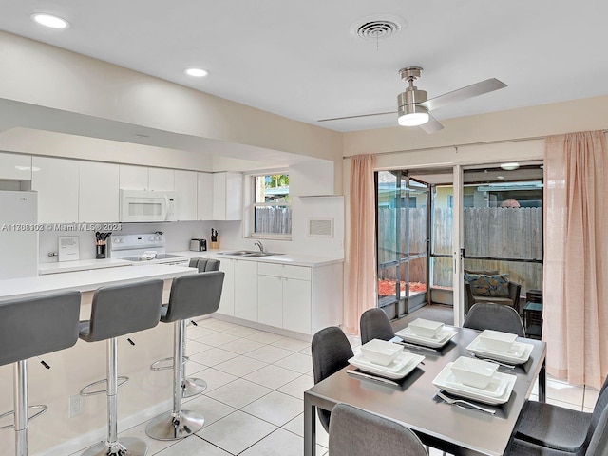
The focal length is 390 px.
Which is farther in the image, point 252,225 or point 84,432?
point 252,225

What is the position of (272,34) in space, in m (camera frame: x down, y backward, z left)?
(-1.12, -2.24, 0.18)

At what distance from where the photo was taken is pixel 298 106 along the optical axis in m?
3.70

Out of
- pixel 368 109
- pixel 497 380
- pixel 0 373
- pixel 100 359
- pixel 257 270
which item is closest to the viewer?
pixel 497 380

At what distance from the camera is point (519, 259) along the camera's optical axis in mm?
3994

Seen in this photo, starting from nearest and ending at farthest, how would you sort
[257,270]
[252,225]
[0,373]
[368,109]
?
[0,373] < [368,109] < [257,270] < [252,225]

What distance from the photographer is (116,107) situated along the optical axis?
2662mm

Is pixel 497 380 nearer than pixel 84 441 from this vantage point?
Yes

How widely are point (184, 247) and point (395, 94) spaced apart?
4.08 meters

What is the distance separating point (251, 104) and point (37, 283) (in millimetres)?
2235

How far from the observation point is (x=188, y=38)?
2.29 m

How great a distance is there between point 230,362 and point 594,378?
3.39 meters

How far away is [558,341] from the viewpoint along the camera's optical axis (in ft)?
11.6

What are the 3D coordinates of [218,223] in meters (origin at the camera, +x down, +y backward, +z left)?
(-0.07, -6.50, 1.44)

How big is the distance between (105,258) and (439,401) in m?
4.63

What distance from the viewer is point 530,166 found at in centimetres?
387

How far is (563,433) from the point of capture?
1848 millimetres

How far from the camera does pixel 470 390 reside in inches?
63.0

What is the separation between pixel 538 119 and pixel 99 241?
513cm

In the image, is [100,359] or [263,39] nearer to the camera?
[263,39]

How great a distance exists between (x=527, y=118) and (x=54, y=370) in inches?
173

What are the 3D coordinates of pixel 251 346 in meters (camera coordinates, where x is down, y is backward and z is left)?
(1.41, -4.62, 0.63)

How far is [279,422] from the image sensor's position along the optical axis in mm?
2932
